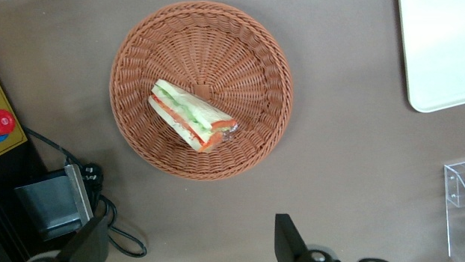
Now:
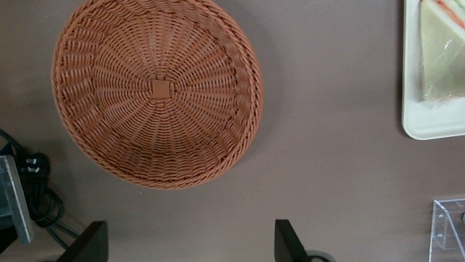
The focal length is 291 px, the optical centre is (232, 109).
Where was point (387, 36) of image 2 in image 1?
[387, 27]
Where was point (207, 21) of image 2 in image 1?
[239, 30]
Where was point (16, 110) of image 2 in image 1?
[72, 126]
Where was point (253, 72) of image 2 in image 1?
[282, 68]
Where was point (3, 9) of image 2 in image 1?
[60, 39]
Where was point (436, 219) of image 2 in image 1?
[448, 182]
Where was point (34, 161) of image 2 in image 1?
[90, 169]
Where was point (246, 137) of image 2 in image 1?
[281, 124]
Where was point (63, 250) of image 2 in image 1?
[118, 252]
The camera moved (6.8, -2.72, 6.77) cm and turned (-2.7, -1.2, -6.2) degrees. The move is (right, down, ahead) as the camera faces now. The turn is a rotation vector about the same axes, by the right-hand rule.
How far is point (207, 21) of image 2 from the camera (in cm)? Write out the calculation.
Match in image 1: (239, 30)
Lens distortion: small
With the camera's turn undone = (239, 30) rotated by (2.7, 1.2, 6.2) degrees = (255, 17)
Shift in x = 255 − 207 = 48 px
Pixels from centre = 255 − 232 = 23 px
Depth = (focal length × move right − pixels from centre × move ahead) ÷ shift = (291 × 6.8 − 23 × 6.77) ÷ 48 = (1978.8 − 155.71) ÷ 48 = 1823.09 ÷ 48 = 38.0 cm
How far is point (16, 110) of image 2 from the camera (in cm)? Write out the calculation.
Match in image 1: (72, 126)
Lens distortion: small
With the camera's turn undone = (72, 126) rotated by (2.7, 1.2, 6.2) degrees = (80, 95)
Shift in x = 80 − 16 = 64 px
Pixels from centre = 80 − 232 = -152 px
Depth = (focal length × move right − pixels from centre × move ahead) ÷ shift = (291 × 6.8 − (-152) × 6.77) ÷ 64 = (1978.8 − (-1029.04)) ÷ 64 = 3007.84 ÷ 64 = 47.0 cm
